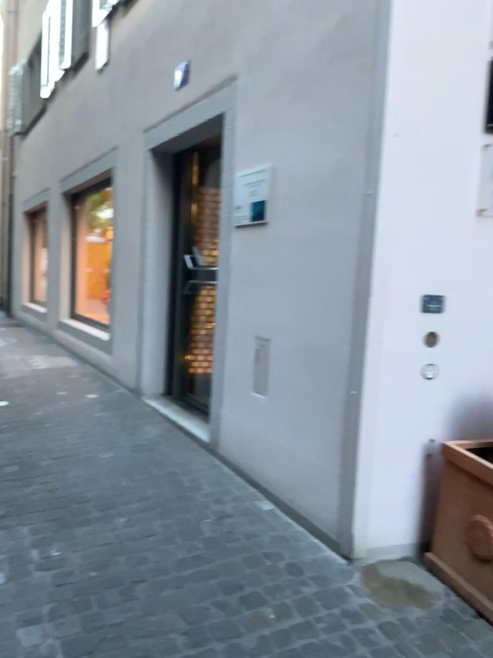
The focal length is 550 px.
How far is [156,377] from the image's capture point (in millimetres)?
4750

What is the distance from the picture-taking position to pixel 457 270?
2363mm

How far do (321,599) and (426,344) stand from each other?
1097 millimetres

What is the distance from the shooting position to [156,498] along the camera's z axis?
2.82 metres

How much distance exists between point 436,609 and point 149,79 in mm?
4334

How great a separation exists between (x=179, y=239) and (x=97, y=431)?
1.71 meters

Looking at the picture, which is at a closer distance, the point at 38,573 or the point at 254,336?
the point at 38,573

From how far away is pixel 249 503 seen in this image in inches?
111

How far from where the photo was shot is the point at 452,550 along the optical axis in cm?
224

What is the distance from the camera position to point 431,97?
7.30 ft

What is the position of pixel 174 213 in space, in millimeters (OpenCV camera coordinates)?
(-590, -903, 4594)

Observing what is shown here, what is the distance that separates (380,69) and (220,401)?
2031mm

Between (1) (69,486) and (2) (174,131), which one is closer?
(1) (69,486)

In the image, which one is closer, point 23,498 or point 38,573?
point 38,573

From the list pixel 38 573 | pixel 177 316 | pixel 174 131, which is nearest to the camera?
pixel 38 573

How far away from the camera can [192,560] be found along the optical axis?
230 centimetres

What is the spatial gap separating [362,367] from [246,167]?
4.87ft

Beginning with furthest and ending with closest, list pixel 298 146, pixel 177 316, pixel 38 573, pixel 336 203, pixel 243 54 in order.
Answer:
pixel 177 316
pixel 243 54
pixel 298 146
pixel 336 203
pixel 38 573

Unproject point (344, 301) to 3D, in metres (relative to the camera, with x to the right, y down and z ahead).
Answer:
(0.43, -0.09, 2.42)

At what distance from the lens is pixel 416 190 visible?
225 centimetres

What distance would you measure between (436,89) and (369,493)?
168 centimetres

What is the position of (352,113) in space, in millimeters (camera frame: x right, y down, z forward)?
(457, -896, 2371)

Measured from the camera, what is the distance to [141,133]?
4.75 m
